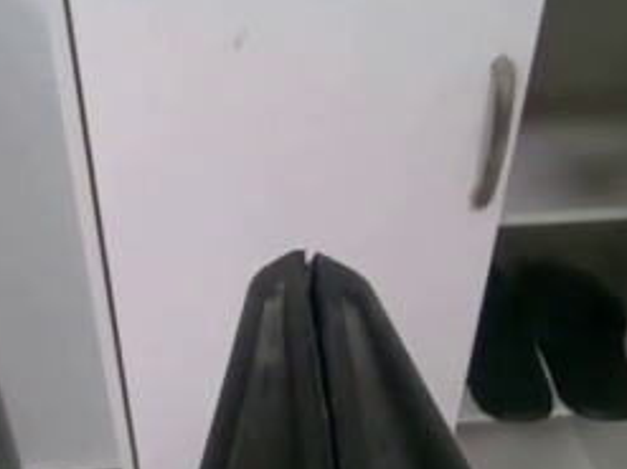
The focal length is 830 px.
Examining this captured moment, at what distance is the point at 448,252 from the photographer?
1.678 ft

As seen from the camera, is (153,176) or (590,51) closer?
(153,176)

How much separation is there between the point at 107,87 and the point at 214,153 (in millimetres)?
66

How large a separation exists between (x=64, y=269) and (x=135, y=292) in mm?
318

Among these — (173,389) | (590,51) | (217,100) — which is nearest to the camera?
(217,100)

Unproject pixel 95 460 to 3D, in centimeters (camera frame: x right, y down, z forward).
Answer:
(-25.4, 26.0, 92.5)

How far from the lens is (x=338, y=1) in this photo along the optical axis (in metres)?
0.419

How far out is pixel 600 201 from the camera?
596 mm

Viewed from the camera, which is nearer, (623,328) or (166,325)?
(166,325)

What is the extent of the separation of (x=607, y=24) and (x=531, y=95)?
8.0 centimetres

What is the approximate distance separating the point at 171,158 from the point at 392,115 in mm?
120

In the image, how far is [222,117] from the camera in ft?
1.440

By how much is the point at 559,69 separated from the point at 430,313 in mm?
307

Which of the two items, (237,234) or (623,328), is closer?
(237,234)

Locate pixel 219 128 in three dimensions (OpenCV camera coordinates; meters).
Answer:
(-0.051, -0.055, 0.441)

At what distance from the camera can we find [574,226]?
0.846 m

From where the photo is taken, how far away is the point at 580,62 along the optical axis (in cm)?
73.8

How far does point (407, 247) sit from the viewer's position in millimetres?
505

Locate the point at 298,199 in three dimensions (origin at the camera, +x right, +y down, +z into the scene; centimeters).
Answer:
(-1.0, -1.9, 47.3)

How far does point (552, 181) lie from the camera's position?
612mm

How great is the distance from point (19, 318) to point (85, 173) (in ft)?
1.377

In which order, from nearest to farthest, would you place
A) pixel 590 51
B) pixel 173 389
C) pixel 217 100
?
pixel 217 100 → pixel 173 389 → pixel 590 51

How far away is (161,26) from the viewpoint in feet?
1.336
